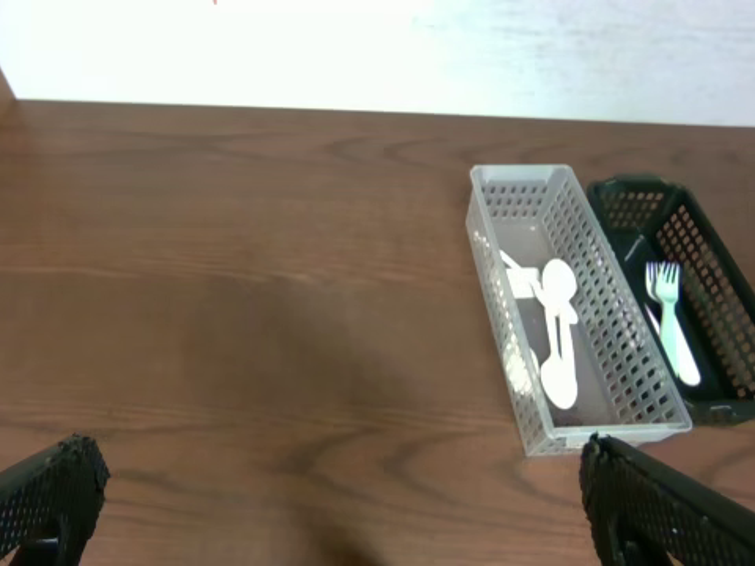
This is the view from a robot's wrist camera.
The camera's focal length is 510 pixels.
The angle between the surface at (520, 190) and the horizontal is 84 degrees.
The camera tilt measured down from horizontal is 53 degrees.
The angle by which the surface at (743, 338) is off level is 85 degrees.
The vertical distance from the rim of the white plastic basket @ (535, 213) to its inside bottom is 0.088m.
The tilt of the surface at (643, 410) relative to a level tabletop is 87 degrees.
